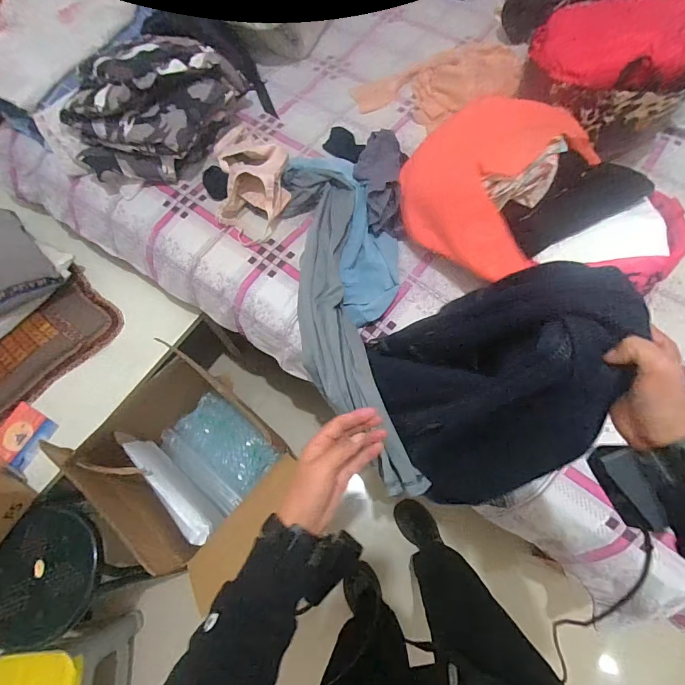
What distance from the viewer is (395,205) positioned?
881mm

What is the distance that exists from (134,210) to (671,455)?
112.7 centimetres

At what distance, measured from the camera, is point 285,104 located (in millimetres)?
1117

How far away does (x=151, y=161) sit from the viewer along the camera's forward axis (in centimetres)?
95.6

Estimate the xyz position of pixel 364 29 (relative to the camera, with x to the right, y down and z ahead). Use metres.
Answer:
(0.069, -0.988, 1.252)

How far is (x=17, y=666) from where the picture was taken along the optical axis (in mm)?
862

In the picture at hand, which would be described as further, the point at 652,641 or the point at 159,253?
the point at 652,641

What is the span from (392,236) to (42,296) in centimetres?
92.8

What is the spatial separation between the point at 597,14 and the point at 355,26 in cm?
72.9

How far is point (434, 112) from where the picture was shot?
107.0 centimetres

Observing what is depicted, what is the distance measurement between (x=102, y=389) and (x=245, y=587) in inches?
36.21

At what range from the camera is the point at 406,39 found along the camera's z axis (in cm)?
118.5

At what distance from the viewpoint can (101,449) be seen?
949 millimetres

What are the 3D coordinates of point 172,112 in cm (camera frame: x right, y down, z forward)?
(-38.8, -52.4, 90.0)

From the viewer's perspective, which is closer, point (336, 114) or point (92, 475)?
point (92, 475)

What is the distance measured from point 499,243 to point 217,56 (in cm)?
82.1

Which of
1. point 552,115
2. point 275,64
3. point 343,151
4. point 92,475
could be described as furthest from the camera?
point 275,64

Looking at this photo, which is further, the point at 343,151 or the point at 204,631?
the point at 343,151

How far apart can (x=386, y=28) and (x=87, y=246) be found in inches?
45.16

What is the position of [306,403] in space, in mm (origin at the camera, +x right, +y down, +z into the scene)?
(-136, 230, 1486)

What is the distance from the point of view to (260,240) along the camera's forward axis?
944mm

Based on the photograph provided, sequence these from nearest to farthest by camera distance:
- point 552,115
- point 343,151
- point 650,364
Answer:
point 650,364 < point 552,115 < point 343,151

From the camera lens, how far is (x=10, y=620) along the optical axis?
832mm
